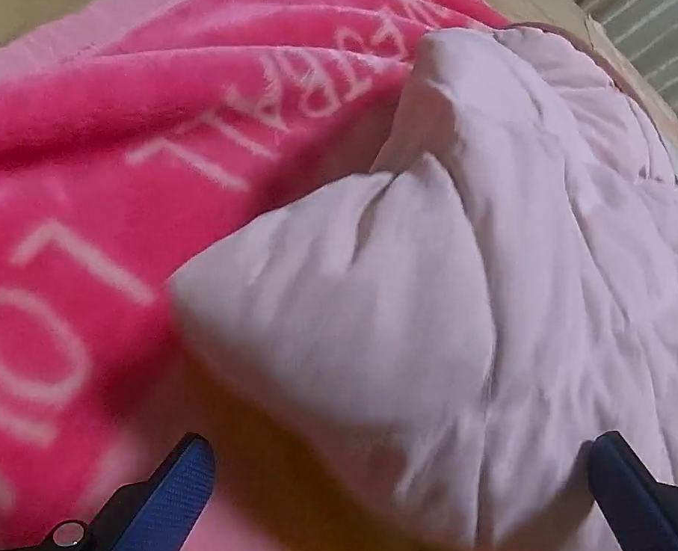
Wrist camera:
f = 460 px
Of the two, the surface at (369, 89) and the surface at (22, 261), the one nearest the camera is the surface at (22, 261).
From the surface at (247, 37) to the surface at (186, 295) it is 0.200 metres.
From the lens, the surface at (186, 295) is about 0.104 metres away.
